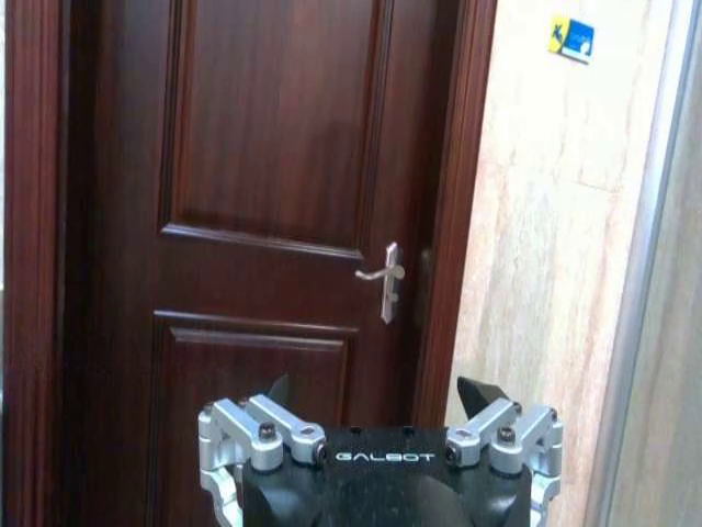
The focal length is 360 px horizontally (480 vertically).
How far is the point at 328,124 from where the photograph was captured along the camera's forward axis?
0.798m

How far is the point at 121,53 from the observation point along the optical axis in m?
0.677

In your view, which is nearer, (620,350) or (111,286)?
(111,286)

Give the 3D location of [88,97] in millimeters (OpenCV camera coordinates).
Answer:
(-488, -227, 641)

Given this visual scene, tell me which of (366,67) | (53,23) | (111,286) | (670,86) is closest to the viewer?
(53,23)

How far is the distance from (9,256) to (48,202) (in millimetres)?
90

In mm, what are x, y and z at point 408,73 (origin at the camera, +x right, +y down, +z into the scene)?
(116, -335, 832)

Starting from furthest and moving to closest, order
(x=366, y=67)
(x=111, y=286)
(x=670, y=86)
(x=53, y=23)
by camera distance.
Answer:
(x=670, y=86) → (x=366, y=67) → (x=111, y=286) → (x=53, y=23)

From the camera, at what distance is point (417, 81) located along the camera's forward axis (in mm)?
840

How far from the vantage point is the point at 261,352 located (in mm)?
808

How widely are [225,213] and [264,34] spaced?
0.292m

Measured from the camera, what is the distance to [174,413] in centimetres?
77.4

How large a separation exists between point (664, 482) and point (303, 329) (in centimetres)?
105.2

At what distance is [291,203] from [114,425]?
510 mm

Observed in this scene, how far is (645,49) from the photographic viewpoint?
2.924ft

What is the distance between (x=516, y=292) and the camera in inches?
33.73

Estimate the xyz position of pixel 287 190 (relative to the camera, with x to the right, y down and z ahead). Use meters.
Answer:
(-0.155, -0.124, 0.789)

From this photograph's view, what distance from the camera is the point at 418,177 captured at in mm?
858

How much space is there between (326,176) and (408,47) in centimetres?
29.4

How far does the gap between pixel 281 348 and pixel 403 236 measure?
348 mm

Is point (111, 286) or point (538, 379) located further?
point (538, 379)

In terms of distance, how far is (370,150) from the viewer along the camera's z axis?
82.8cm

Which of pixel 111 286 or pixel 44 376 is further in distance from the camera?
pixel 111 286
